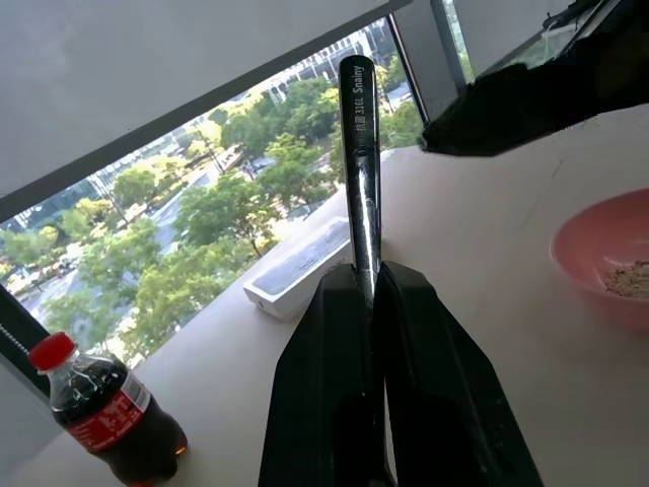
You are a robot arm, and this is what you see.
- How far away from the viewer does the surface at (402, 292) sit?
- Around 7.8 cm.
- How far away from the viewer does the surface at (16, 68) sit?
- Around 44.1 cm.
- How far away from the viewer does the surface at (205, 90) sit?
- Around 56.2 cm.
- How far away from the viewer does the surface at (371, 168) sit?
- Around 10.8 cm.
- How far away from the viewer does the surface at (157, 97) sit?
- Around 52.3 cm.
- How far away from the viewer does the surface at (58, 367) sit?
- Around 30.0 cm.
